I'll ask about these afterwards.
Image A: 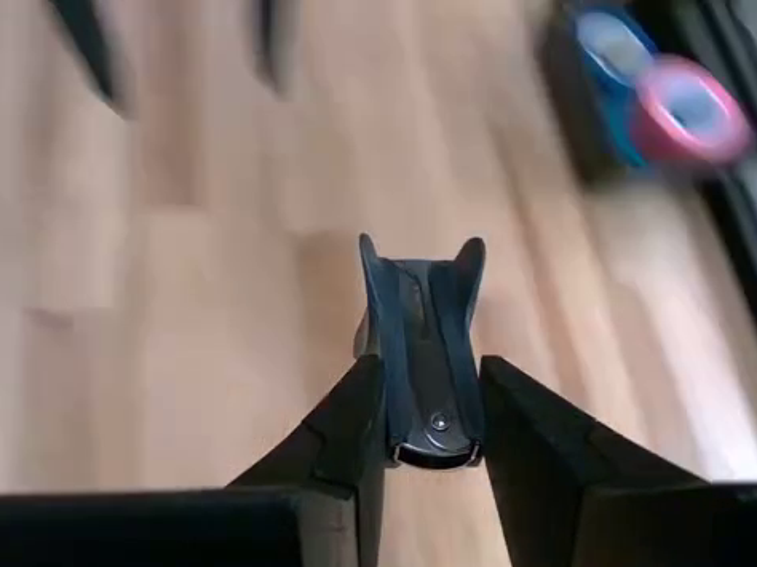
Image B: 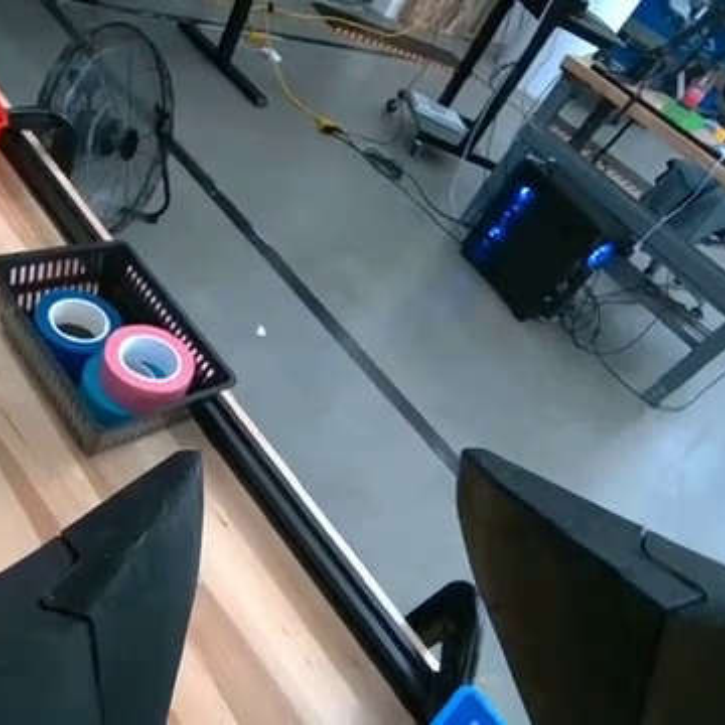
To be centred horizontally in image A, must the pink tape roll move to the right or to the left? left
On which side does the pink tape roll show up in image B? left
